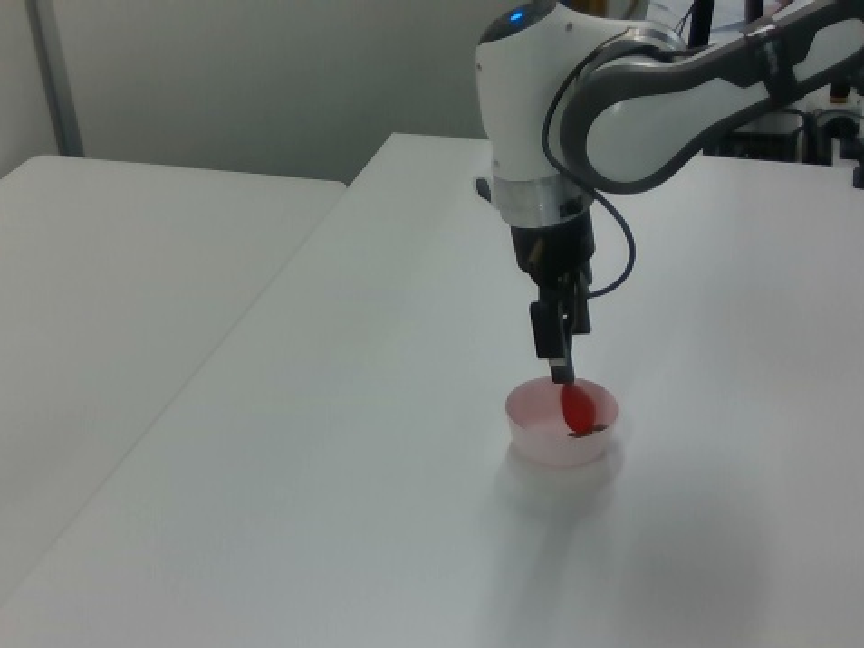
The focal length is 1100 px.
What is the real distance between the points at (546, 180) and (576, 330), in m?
0.227
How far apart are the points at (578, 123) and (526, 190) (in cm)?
12.6
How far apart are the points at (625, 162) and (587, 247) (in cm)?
17.9
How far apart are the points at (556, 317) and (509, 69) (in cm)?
22.8
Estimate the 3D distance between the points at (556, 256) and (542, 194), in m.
0.066
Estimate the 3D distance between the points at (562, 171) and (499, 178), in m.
0.058
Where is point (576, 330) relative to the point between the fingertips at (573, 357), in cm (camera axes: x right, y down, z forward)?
1.0, -3.0, 2.7
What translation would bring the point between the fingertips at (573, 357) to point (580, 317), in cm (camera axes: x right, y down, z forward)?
1.1, -4.2, 1.5
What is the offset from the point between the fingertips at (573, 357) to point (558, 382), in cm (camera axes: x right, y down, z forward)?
-2.3, 2.8, -3.8
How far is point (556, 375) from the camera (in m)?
1.079
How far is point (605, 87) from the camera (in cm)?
83.8
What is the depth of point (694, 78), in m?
0.817
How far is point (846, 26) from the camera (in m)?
0.785
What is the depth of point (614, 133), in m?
0.839
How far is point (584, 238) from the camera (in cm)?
101.8
